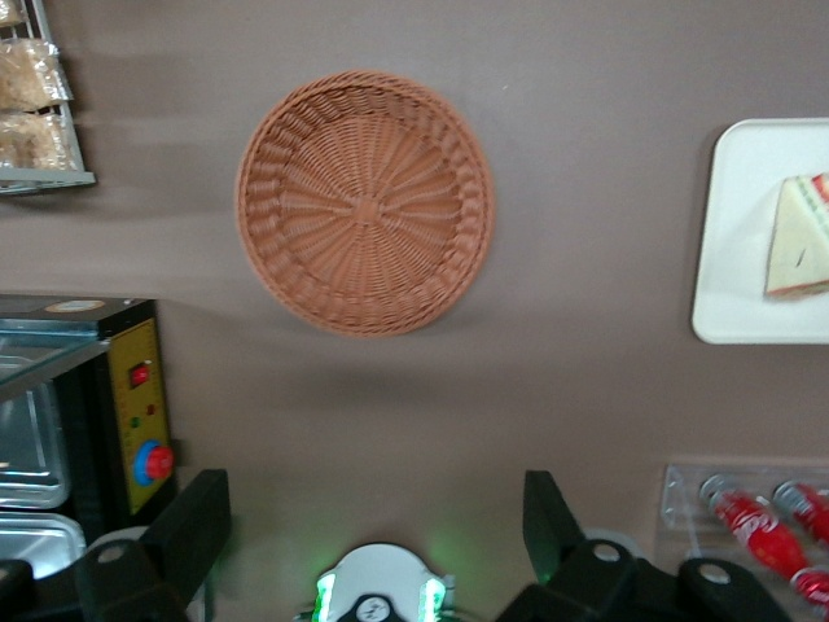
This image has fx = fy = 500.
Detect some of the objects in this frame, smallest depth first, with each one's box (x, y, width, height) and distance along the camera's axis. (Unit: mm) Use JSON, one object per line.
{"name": "black yellow oven", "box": [0, 294, 176, 249], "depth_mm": 553}
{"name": "plastic wrapped bread", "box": [0, 39, 70, 72], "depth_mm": 559}
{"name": "plastic wrapped bread", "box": [0, 113, 78, 57], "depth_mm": 569}
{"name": "white square plate", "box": [692, 118, 137, 225], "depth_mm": 580}
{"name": "clear plastic tray", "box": [0, 355, 70, 154], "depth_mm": 584}
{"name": "clear plastic tray", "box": [0, 512, 85, 67], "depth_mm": 586}
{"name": "red soda bottle", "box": [699, 474, 111, 107], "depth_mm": 592}
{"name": "round wicker basket", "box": [237, 71, 258, 266], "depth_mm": 603}
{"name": "cake slice", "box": [766, 174, 63, 124], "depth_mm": 607}
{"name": "clear plastic tray", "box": [654, 464, 175, 158], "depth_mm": 712}

